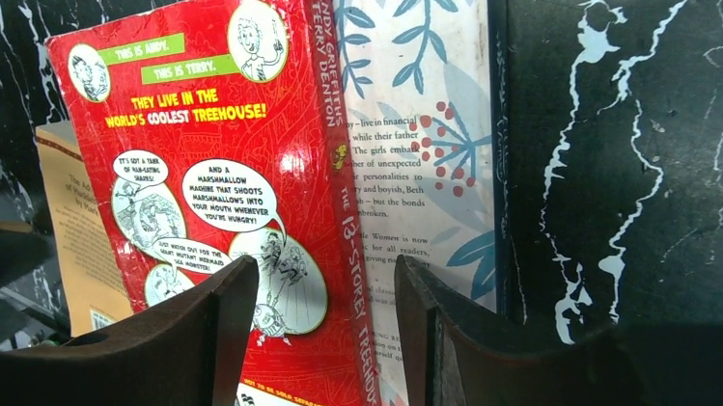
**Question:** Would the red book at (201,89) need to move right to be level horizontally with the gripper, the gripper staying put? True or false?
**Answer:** True

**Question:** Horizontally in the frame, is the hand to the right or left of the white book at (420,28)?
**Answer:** Left

